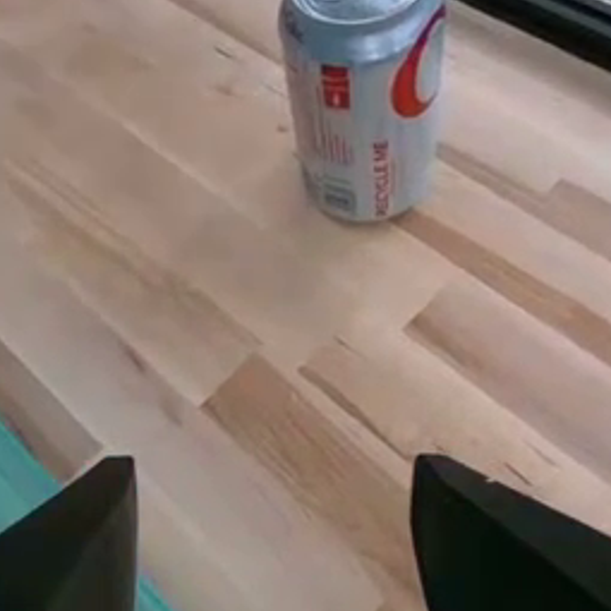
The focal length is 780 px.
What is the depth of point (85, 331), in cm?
39.8
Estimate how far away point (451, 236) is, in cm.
38.0
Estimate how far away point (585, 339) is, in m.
0.344
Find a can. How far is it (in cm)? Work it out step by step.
Location: (365, 3)
Opposite edges: (288, 74), (439, 74)
Apparent span = 439 - 288 = 151 px
Actual span ≈ 6.1 cm
Depth = focal length × actual span / apparent span = 780 × 6.1 / 151 = 31.5 cm
